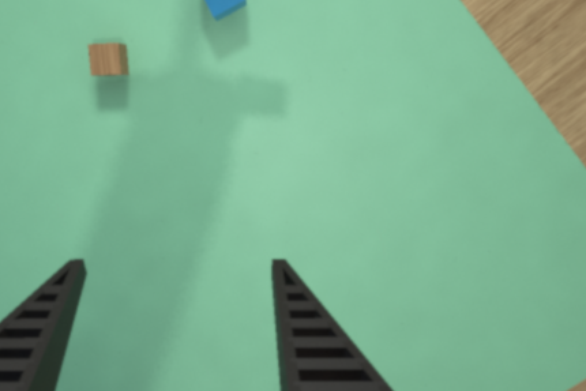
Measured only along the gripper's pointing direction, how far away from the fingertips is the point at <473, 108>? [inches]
9.9 inches.

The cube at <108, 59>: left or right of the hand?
Left.

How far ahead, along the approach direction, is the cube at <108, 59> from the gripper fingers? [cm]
26.3 centimeters.

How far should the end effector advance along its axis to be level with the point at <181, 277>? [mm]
199 millimeters.

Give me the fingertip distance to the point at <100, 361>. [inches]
14.8 inches.

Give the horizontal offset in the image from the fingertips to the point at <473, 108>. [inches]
9.0 inches right.

